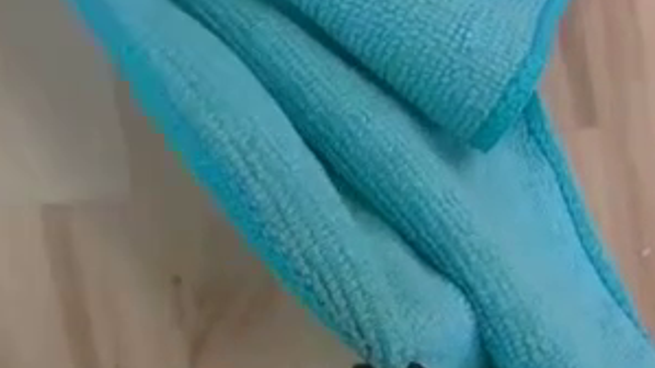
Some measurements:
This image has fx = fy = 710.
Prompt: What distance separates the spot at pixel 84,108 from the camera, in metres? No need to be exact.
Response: about 0.17 metres

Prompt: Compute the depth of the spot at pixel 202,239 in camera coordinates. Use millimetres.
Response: about 170 millimetres

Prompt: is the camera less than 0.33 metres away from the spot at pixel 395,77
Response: yes

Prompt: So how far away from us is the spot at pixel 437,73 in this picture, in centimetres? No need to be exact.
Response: about 14 centimetres

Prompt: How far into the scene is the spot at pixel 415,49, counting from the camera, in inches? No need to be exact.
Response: about 6 inches

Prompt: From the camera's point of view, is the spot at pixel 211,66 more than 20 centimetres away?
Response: no

